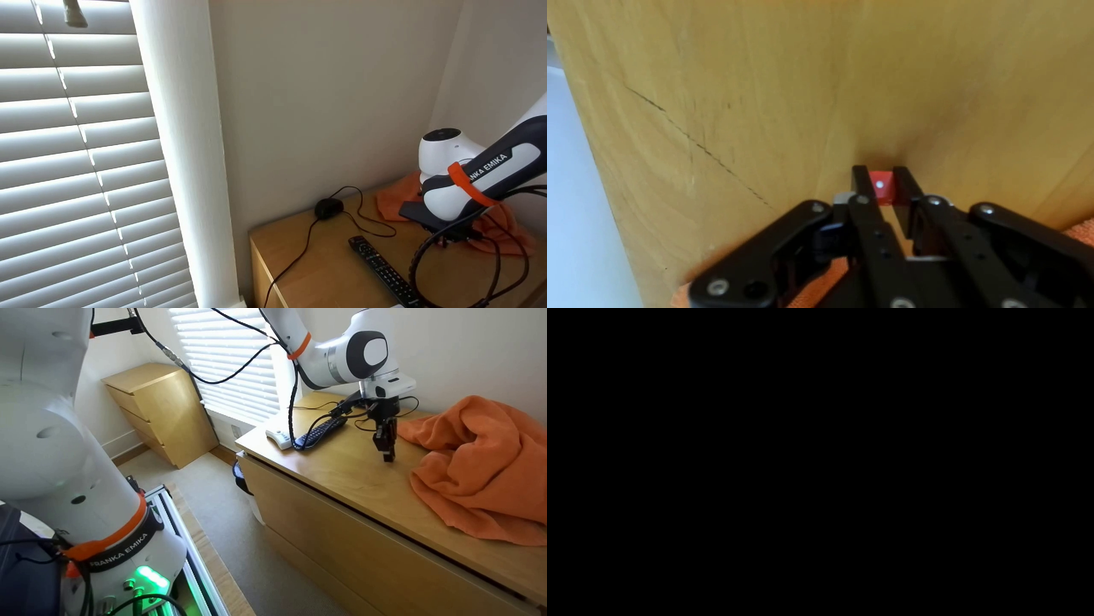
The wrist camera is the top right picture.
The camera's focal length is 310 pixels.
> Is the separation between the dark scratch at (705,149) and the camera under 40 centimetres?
Yes.
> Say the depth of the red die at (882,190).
16.2 centimetres.
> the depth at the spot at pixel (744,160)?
18.8 centimetres.
